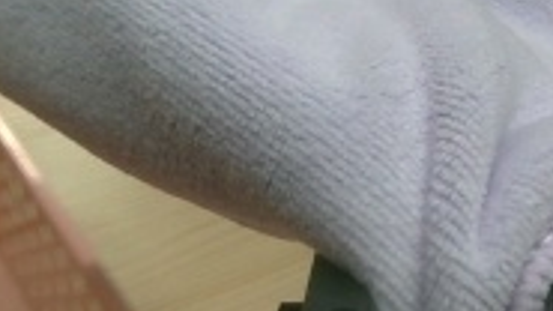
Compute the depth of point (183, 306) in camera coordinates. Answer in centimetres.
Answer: Approximately 35 centimetres
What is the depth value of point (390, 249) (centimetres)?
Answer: Approximately 8 centimetres
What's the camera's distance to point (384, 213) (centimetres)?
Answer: Approximately 9 centimetres
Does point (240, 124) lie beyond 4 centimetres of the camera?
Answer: Yes
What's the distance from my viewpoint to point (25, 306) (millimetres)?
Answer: Approximately 332 millimetres
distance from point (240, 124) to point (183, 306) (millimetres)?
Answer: Approximately 276 millimetres
